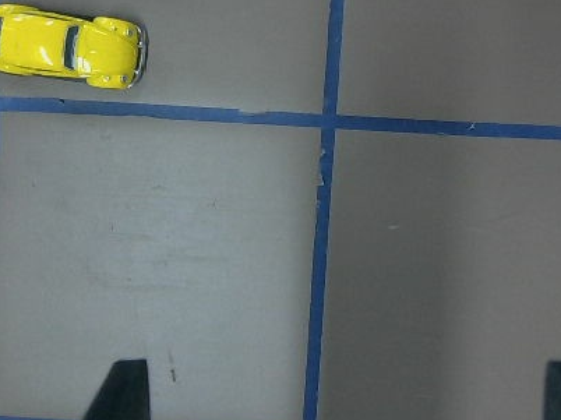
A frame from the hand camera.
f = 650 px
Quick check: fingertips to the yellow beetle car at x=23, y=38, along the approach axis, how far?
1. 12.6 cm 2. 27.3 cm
2
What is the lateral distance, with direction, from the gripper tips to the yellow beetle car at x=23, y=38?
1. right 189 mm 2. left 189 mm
2
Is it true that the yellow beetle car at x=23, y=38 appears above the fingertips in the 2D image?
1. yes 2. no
1
